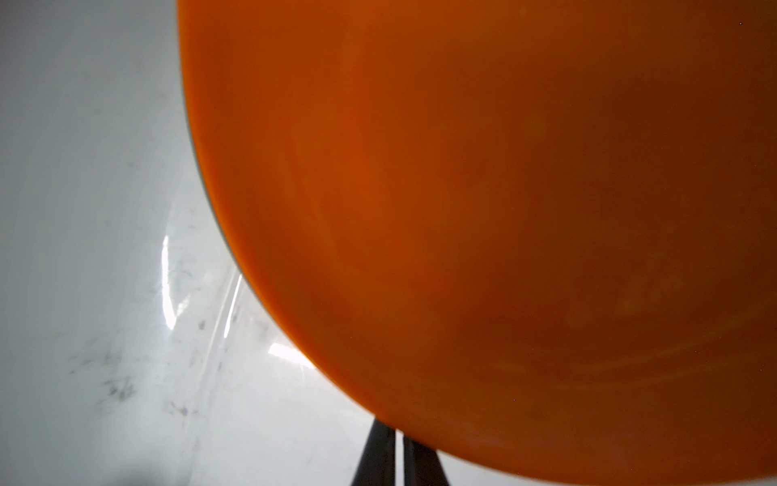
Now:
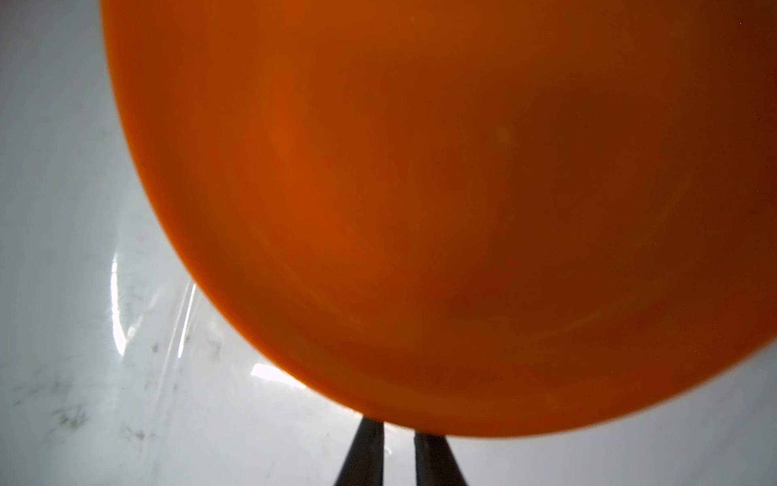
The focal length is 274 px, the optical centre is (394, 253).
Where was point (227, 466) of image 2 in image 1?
[268, 450]
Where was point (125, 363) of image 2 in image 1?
[172, 338]
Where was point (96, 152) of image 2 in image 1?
[153, 120]
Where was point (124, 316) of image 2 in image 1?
[173, 291]
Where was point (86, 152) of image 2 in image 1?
[143, 120]
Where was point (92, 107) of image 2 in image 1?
[150, 72]
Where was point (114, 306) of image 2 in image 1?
[164, 280]
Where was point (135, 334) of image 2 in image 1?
[183, 310]
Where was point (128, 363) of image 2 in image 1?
[175, 339]
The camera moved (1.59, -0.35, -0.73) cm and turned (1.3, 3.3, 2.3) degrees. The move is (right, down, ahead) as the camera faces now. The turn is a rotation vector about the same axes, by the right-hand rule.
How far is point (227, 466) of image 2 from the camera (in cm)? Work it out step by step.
Same point in image 1: (268, 450)
Lens distortion: small, but non-square pixels can throw off triangulation
Estimated depth ≈ 12.1 cm
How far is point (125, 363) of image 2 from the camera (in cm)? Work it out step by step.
Same point in image 1: (172, 338)
Lens distortion: small, but non-square pixels can throw off triangulation
Estimated depth ≈ 11.8 cm
